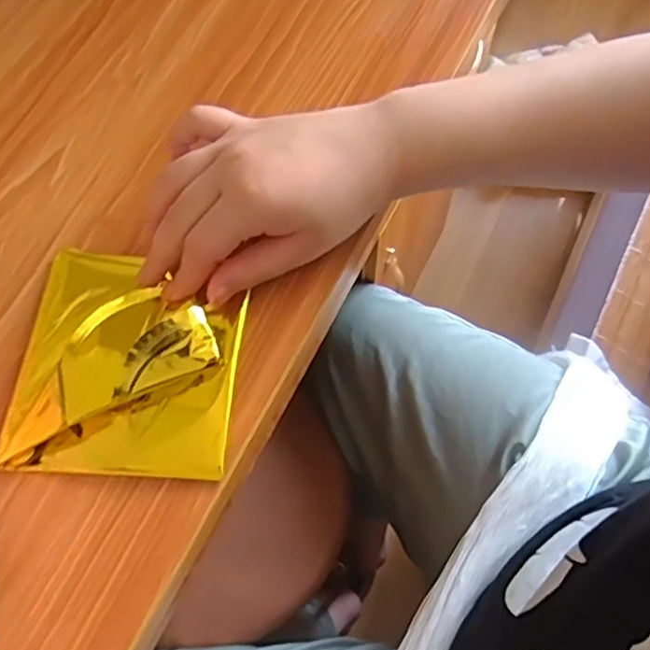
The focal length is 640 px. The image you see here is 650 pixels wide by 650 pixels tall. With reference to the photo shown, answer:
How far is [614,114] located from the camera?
36.1cm

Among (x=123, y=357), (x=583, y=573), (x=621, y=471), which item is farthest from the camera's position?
(x=621, y=471)

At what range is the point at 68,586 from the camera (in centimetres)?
30.8

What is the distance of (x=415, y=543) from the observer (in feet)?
1.845

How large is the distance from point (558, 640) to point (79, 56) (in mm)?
471

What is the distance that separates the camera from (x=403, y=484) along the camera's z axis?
56.3 centimetres

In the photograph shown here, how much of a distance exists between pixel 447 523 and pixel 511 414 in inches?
4.14

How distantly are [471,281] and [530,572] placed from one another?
2.844ft

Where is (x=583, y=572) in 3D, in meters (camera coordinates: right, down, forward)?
(0.151, 0.145, 0.379)

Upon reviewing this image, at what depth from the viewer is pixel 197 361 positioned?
13.40 inches

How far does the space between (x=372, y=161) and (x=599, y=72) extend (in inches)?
5.41

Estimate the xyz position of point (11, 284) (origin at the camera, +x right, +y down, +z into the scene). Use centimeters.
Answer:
(-18.2, -2.4, 37.5)

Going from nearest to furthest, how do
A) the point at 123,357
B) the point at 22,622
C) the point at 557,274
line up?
the point at 22,622, the point at 123,357, the point at 557,274

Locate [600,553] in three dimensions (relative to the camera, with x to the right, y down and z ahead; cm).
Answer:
(15.9, 13.1, 37.1)

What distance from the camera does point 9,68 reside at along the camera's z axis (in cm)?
43.1

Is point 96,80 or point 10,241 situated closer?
point 10,241

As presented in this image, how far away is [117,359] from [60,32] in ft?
0.822

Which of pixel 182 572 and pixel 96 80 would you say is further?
pixel 96 80

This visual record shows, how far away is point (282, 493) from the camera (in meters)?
0.615

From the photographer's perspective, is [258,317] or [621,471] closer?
[258,317]

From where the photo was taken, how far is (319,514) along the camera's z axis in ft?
2.033

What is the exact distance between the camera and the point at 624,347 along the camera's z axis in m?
0.704

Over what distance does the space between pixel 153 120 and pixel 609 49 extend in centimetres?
27.6
